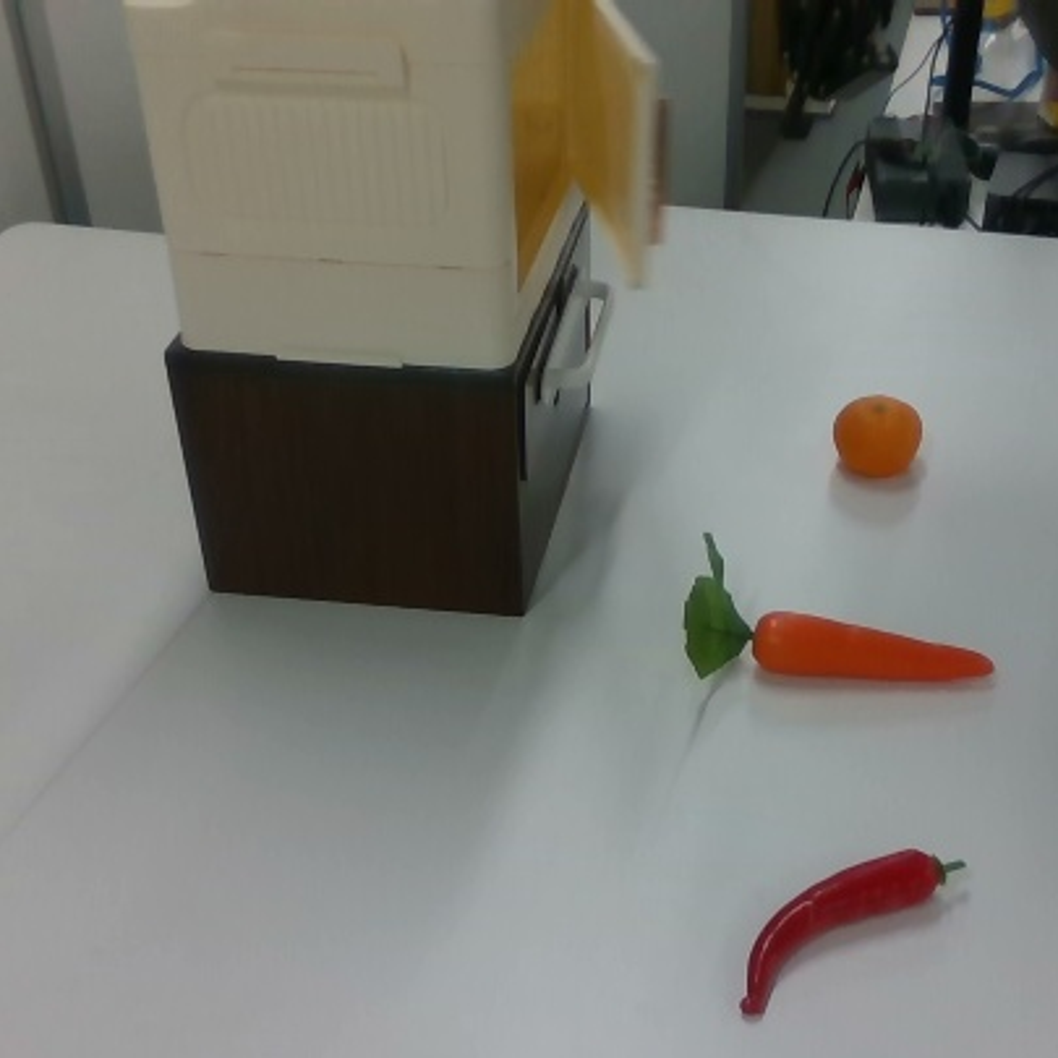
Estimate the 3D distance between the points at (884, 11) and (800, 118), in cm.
10.4
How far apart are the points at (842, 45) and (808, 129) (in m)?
0.073
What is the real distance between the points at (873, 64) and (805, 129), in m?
0.088
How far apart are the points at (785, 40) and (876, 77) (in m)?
0.092
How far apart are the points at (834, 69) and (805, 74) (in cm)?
2.4
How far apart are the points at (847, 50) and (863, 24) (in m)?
0.026
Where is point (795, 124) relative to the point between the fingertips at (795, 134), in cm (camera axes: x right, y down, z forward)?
-0.3, -0.3, -1.6
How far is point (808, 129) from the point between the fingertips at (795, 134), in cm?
1.6
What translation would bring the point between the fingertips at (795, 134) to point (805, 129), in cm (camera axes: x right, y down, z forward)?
0.5, 0.1, -1.7
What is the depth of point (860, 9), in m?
1.142
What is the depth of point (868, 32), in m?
1.143
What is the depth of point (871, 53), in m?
1.139
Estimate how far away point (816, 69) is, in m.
1.188
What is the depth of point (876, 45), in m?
1.142
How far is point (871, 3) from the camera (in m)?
1.135
